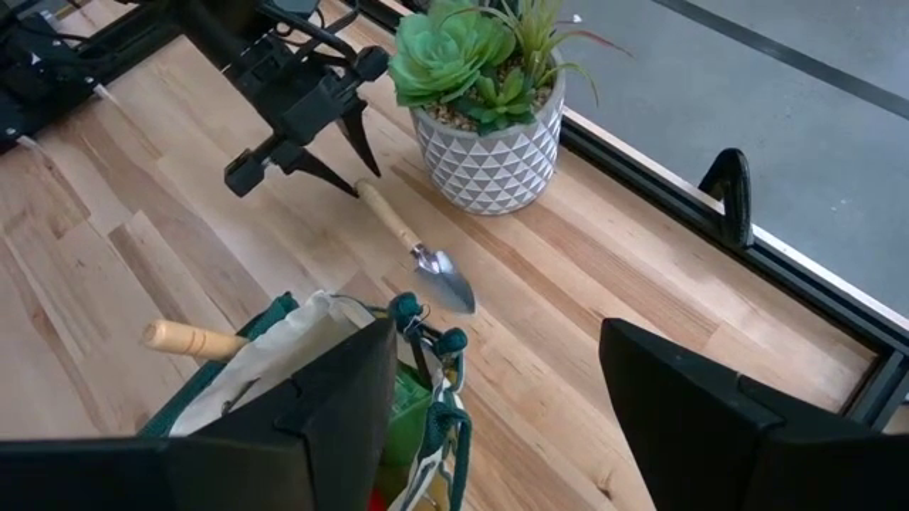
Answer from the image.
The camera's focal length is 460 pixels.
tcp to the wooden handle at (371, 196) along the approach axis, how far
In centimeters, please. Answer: About 37.1 cm.
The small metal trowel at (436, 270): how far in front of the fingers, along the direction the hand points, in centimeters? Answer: 30.9 cm.
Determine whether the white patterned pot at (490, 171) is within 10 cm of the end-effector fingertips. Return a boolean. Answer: false
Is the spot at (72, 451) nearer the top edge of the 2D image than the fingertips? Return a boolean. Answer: False.
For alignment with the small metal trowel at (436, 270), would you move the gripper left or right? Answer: Left, as far as I can tell.
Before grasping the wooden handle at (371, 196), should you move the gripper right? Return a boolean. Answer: false
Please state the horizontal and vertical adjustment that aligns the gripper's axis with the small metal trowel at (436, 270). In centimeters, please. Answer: Move the gripper 3.6 cm left and 11.1 cm down.
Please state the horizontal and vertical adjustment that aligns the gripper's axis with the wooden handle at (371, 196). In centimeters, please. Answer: To line the gripper up with the wooden handle at (371, 196) in its own frame, it should move 10.6 cm left and 5.4 cm down.
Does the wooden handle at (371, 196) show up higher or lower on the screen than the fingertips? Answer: In the image, the wooden handle at (371, 196) appears higher than the fingertips.
